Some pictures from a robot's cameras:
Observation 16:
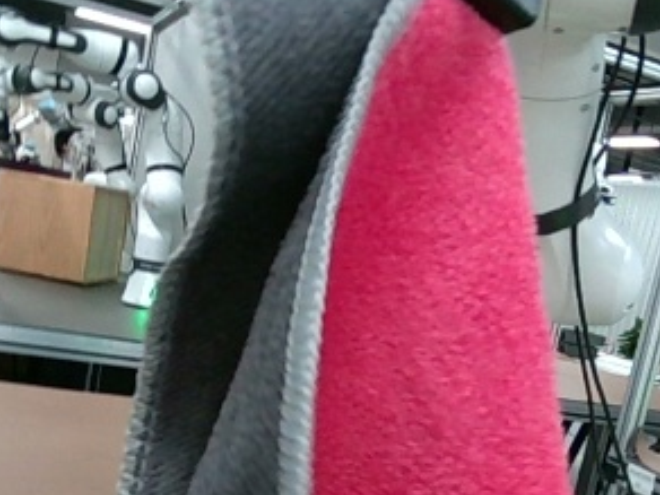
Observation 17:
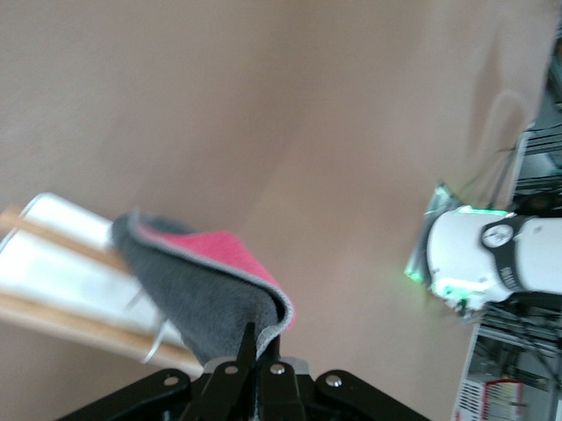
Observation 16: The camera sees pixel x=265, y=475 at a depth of 130 millimeters.
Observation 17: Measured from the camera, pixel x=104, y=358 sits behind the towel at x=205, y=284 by 140 millimeters.
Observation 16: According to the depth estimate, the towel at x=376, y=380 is 149 millimeters from the camera.
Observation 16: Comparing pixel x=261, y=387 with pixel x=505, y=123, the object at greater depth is pixel x=505, y=123.
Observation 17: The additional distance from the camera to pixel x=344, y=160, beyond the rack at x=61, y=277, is 199 millimeters.
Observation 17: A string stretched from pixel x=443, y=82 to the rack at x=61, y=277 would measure 705 millimeters.
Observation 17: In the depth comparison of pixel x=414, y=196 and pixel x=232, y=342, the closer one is pixel x=232, y=342.
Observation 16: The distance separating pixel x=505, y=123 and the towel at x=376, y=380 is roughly 57 millimeters.
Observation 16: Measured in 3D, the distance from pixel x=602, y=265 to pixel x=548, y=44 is 243 millimeters.
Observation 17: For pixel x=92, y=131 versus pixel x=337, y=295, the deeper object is pixel x=337, y=295.
